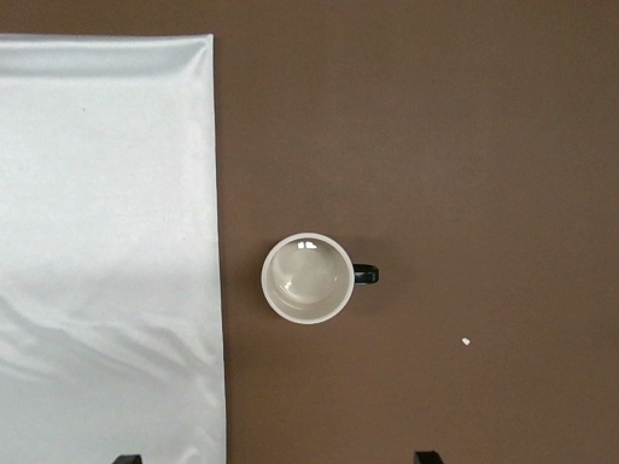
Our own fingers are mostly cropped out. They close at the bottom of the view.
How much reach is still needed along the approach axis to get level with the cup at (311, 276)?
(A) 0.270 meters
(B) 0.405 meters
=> (B) 0.405 meters
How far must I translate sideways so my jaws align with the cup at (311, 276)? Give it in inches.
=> Right 0.6 inches.
